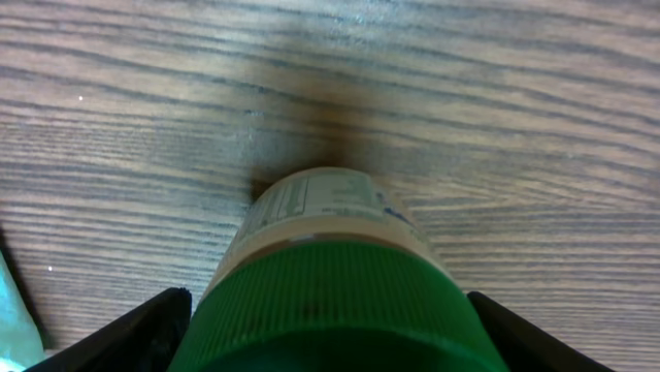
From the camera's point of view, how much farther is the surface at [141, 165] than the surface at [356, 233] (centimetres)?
5.1 centimetres.
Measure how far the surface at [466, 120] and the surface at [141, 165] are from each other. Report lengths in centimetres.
12.0 centimetres.
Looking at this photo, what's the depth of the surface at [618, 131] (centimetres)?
12.2 centimetres.
